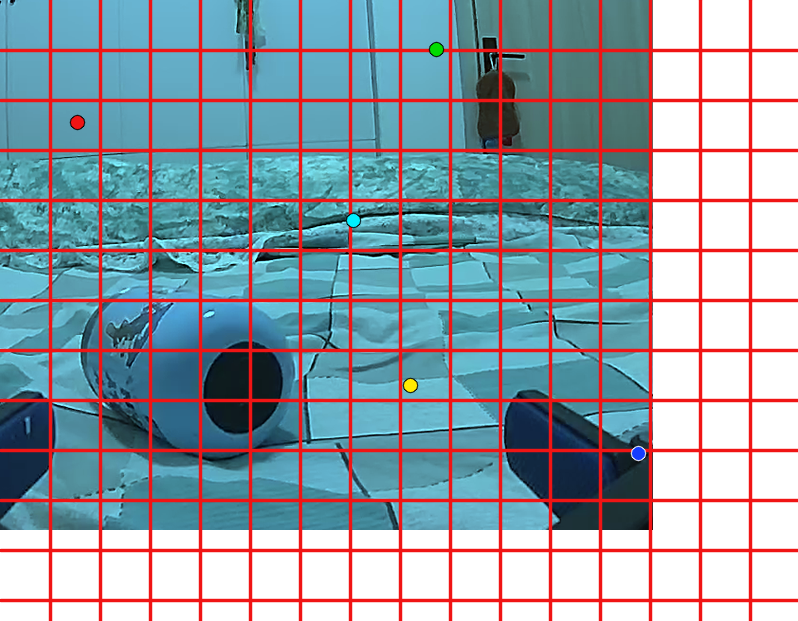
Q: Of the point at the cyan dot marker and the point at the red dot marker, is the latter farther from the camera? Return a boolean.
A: true
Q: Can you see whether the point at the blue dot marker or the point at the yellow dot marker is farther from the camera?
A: point at the yellow dot marker
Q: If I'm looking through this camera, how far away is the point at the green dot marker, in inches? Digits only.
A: 92.3
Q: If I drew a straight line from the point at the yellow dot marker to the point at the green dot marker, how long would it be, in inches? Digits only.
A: 82.4
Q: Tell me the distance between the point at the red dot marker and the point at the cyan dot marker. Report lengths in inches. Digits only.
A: 61.3
